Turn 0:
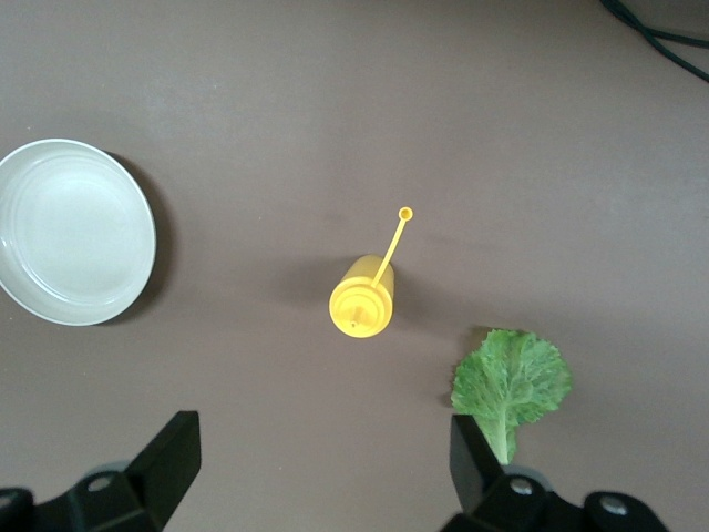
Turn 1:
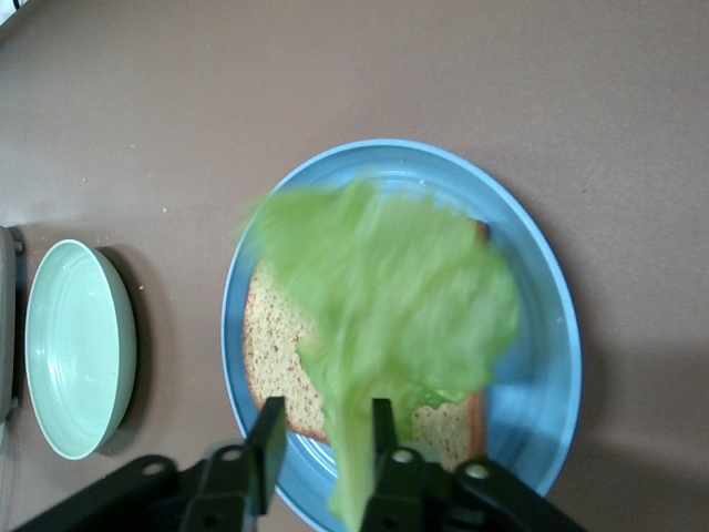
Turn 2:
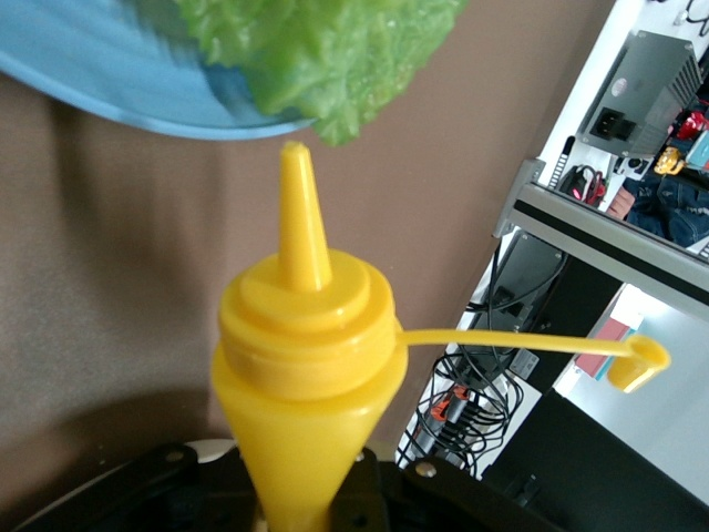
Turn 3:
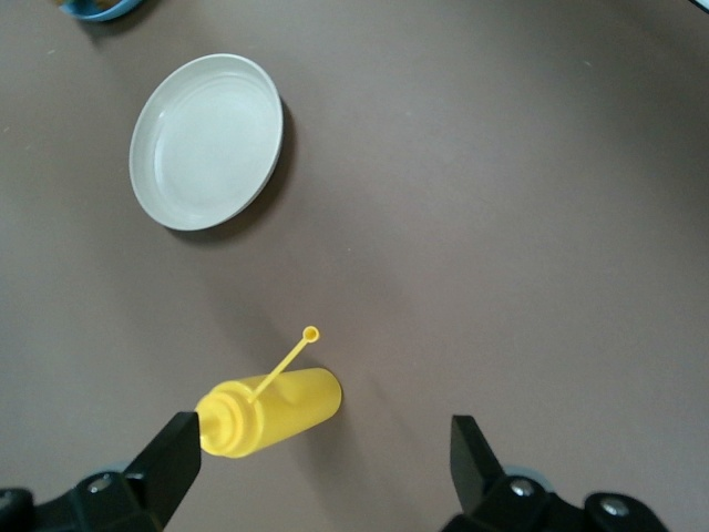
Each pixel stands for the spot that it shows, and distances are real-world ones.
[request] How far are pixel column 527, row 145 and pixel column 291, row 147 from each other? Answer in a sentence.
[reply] A string stretched from pixel column 527, row 145 to pixel column 291, row 147 would measure 23.2 cm.
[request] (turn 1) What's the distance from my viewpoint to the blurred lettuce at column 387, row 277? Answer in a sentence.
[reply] Looking through the camera, the blurred lettuce at column 387, row 277 is about 18.5 cm away.
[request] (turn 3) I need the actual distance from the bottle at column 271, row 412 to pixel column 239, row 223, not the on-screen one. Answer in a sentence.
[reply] The estimated distance from pixel column 239, row 223 to the bottle at column 271, row 412 is 23.8 cm.
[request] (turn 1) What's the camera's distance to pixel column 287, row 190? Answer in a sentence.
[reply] The distance between the lens and pixel column 287, row 190 is 24.6 cm.
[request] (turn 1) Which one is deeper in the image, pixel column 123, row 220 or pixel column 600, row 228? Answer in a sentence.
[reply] Between pixel column 123, row 220 and pixel column 600, row 228, the one that lies farther from the camera is pixel column 123, row 220.
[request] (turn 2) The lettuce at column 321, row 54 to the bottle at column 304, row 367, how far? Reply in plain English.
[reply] Straight-line distance, the lettuce at column 321, row 54 to the bottle at column 304, row 367: 8.5 cm.
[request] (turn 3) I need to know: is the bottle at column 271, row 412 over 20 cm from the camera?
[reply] Yes
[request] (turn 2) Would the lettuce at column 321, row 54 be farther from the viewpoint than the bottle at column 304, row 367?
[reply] Yes
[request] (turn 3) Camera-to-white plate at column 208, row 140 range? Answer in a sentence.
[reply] Along the camera's viewing axis, the white plate at column 208, row 140 is 48.2 cm out.
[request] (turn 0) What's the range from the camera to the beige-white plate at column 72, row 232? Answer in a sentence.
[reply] The beige-white plate at column 72, row 232 appears at a camera distance of 47.4 cm.
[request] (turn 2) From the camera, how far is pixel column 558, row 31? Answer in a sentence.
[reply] The distance from the camera to pixel column 558, row 31 comes out to 32.6 cm.
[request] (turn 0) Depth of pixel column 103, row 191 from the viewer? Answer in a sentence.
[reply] The camera is separated from pixel column 103, row 191 by 46.2 cm.
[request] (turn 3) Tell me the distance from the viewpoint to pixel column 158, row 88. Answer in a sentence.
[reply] The camera sees pixel column 158, row 88 at a depth of 49.2 cm.
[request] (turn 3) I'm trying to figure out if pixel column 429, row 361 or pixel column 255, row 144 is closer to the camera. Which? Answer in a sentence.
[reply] Comparing pixel column 429, row 361 with pixel column 255, row 144, the nearer to the camera is pixel column 429, row 361.
